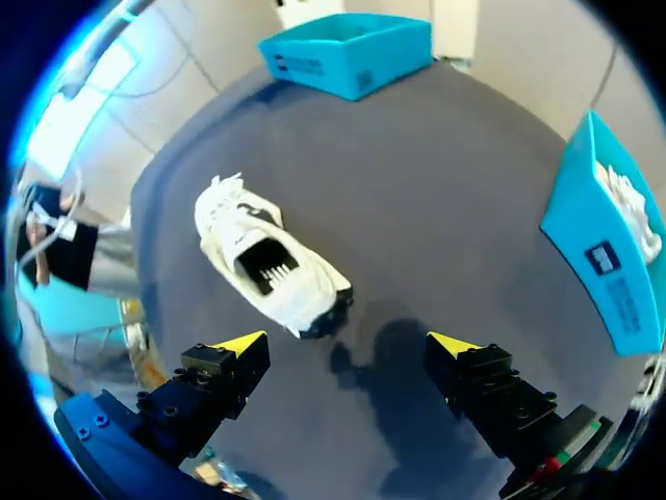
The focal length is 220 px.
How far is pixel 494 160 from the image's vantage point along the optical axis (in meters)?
0.281

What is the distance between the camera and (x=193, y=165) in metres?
0.414

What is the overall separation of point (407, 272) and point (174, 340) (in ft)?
1.343

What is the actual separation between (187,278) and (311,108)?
0.414m

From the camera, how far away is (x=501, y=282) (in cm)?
23.1

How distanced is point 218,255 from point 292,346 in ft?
0.465

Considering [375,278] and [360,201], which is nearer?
[375,278]

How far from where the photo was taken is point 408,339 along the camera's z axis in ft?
0.769

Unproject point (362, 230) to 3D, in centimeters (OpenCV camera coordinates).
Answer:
(2.0, -3.3, 28.3)

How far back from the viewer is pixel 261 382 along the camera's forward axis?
0.243 meters

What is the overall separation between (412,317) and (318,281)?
12.2 centimetres

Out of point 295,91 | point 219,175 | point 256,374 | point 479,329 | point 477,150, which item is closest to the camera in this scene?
point 256,374

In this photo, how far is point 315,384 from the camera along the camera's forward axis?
0.234 m

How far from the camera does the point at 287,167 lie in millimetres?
340

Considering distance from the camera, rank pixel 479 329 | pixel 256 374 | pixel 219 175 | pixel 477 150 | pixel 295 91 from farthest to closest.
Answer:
pixel 295 91
pixel 219 175
pixel 477 150
pixel 479 329
pixel 256 374

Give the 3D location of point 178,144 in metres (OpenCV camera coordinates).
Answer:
(-0.552, -0.366, 0.485)

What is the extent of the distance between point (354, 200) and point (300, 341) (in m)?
0.200

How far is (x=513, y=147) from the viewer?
0.283 meters

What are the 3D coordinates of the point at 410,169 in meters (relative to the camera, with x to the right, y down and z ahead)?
(0.094, -0.130, 0.299)

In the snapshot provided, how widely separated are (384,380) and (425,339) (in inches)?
2.68

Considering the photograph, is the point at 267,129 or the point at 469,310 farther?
the point at 267,129

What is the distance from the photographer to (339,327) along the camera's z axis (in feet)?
0.825

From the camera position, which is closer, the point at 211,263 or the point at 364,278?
the point at 364,278
